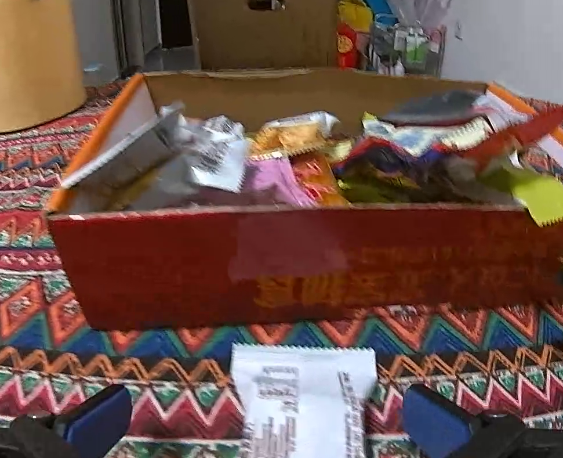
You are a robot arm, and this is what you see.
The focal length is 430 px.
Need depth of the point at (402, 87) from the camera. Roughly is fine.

From the lens, the point at (402, 87) is about 37 centimeters away.

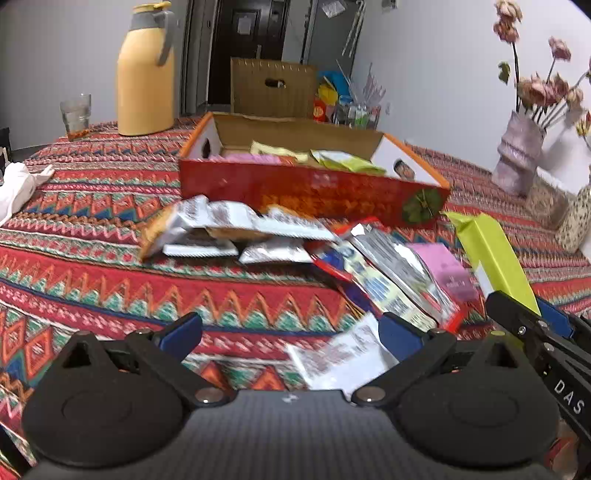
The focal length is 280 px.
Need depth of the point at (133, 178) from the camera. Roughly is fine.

From the lens, the point at (133, 178) is about 35 centimeters away.

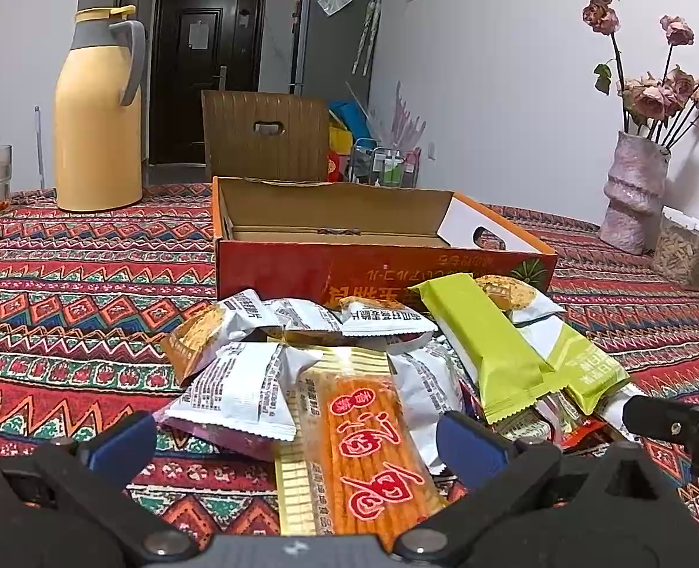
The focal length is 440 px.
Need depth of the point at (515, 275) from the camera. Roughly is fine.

From the lens, the point at (515, 275) is about 40 centimeters away.

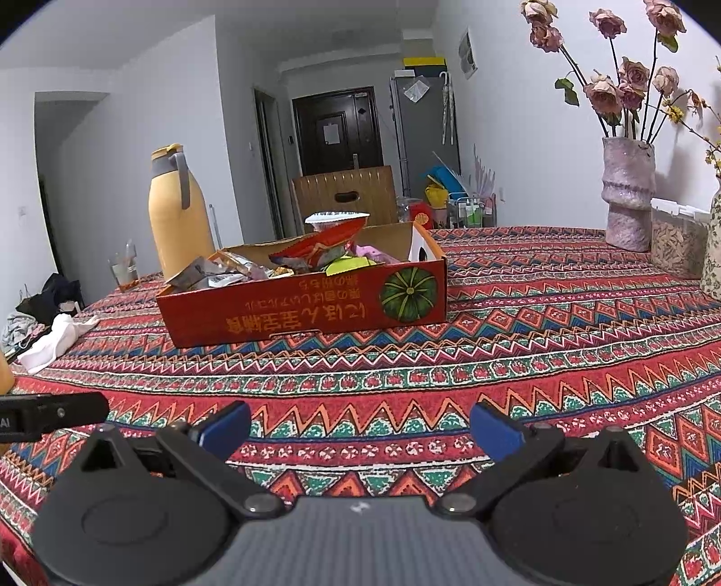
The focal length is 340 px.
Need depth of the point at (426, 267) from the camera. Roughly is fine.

From the lens, the point at (426, 267) is about 31 centimeters away.

